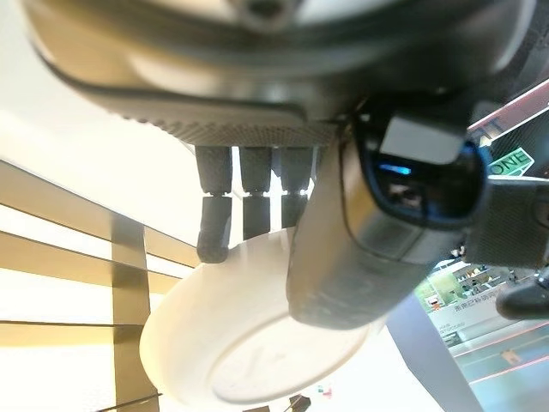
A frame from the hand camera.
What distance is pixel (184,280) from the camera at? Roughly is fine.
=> 0.14 m.
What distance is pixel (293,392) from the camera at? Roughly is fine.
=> 0.20 m.
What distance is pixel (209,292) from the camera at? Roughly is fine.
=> 0.12 m.
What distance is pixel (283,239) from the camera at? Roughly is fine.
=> 0.12 m.
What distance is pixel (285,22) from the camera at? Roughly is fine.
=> 0.04 m.
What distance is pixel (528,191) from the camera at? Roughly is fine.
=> 0.16 m.
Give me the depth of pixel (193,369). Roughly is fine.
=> 0.13 m.
